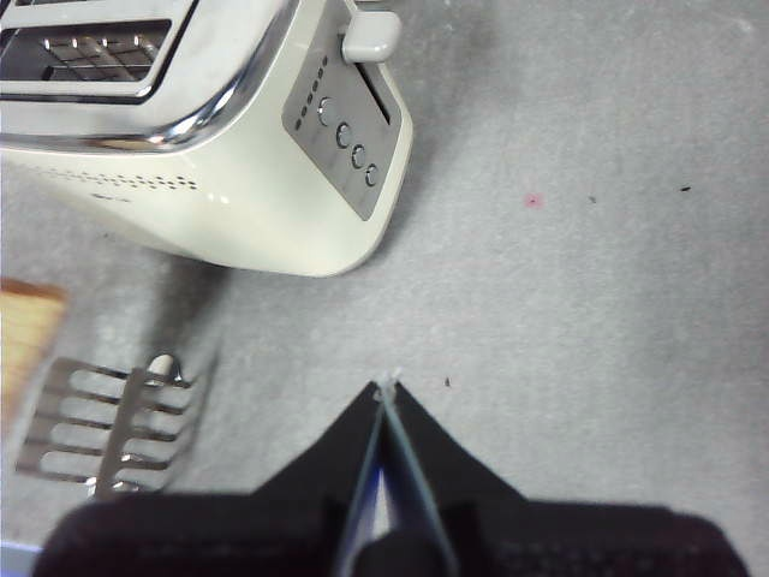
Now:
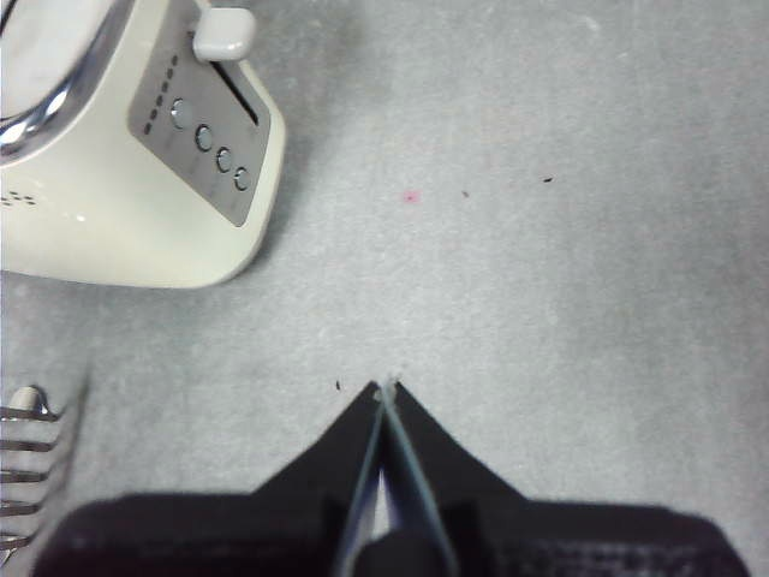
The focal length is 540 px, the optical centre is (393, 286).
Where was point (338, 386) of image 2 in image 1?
[447, 382]
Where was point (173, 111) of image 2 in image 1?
[320, 109]
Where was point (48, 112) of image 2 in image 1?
[216, 107]
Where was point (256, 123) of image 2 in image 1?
[388, 122]
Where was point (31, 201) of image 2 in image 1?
[193, 186]
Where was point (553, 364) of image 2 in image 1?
[679, 384]
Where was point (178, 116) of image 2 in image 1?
[324, 113]
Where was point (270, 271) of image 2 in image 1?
[388, 265]
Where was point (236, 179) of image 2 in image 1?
[367, 175]
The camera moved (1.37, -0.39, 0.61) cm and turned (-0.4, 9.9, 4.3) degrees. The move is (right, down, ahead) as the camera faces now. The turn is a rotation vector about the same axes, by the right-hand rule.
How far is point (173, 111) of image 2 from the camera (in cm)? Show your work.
In image 1: (320, 109)
Lens distortion: small
Corrected for the turn = (320, 109) rotated by (0.4, -9.9, -4.3) degrees = (207, 107)
Disparity in x = 207 − 173 = 34 px
Pixels from centre = 207 − 393 = -186 px
Depth = (focal length × move right − pixels from centre × move ahead) / disparity = (540 × 1.37 − (-186) × 0.61) / 34 = (739.8 − (-113.46)) / 34 = 853.26 / 34 = 25.1 cm
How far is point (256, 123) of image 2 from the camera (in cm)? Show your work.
In image 1: (388, 122)
Lens distortion: small
Corrected for the turn = (388, 122) rotated by (0.4, -9.9, -4.3) degrees = (281, 119)
Disparity in x = 281 − 256 = 25 px
Pixels from centre = 281 − 393 = -112 px
Depth = (focal length × move right − pixels from centre × move ahead) / disparity = (540 × 1.37 − (-112) × 0.61) / 25 = (739.8 − (-68.32)) / 25 = 808.12 / 25 = 32.3 cm
